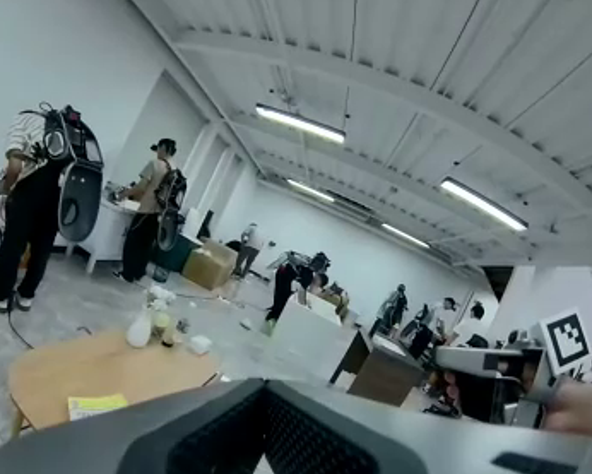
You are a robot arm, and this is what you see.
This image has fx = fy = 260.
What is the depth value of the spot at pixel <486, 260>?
487.5 cm
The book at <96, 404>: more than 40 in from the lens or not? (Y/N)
N
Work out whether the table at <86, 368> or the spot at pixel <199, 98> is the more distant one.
the spot at pixel <199, 98>
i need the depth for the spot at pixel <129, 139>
274.8 cm
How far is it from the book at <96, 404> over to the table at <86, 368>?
19.0 cm
